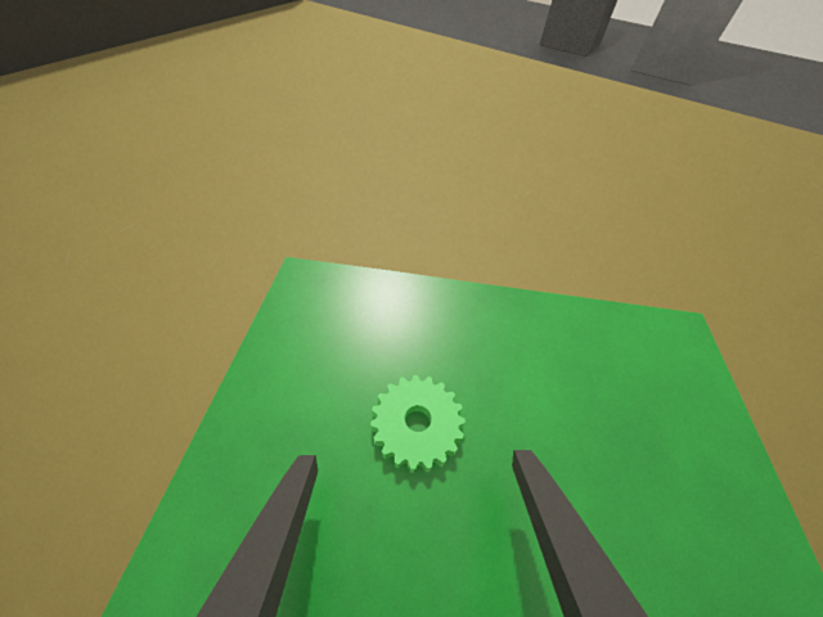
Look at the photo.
The gear located at (409, 441) sits 2 centimetres from the gripper's fingertips.
For alignment with pixel (347, 271), the direction of travel is left.
The end effector points straight at pixel (390, 334) after shifting 1 centimetre left and 2 centimetres up.
Pixel (746, 406) lies to the gripper's right.
